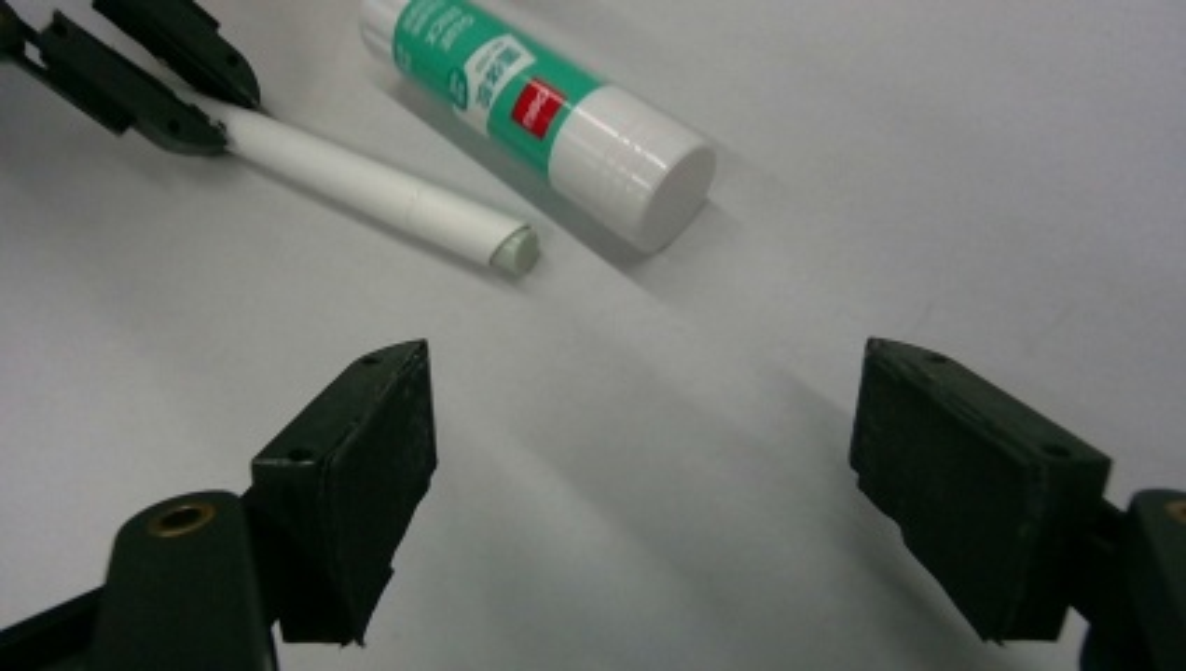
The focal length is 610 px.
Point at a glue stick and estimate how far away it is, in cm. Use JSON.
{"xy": [619, 157], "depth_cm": 12.2}
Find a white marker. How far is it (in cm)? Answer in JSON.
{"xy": [409, 202], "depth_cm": 14.2}
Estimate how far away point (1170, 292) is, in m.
0.116
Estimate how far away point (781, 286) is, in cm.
13.0
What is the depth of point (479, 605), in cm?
11.6
